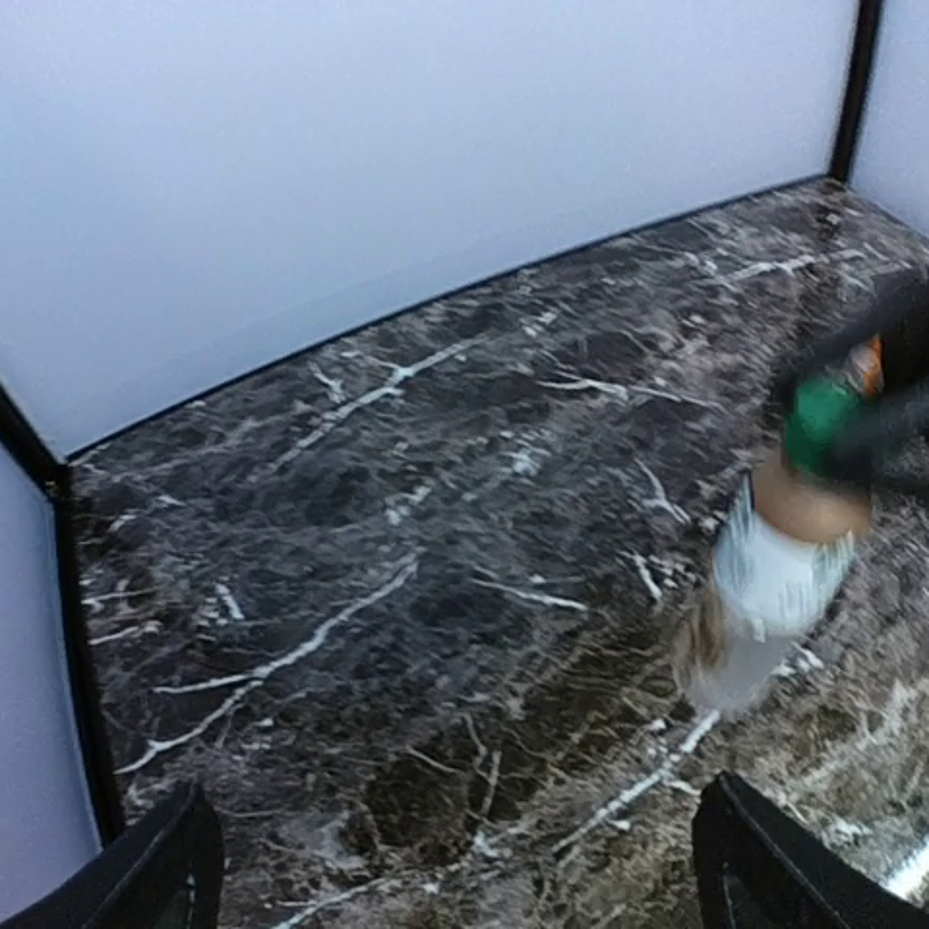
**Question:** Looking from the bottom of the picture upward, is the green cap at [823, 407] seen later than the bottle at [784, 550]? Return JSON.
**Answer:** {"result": "yes"}

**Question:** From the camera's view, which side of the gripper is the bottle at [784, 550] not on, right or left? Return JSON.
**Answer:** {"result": "left"}

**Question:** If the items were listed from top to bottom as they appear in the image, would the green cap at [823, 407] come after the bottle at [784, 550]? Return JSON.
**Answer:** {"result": "no"}

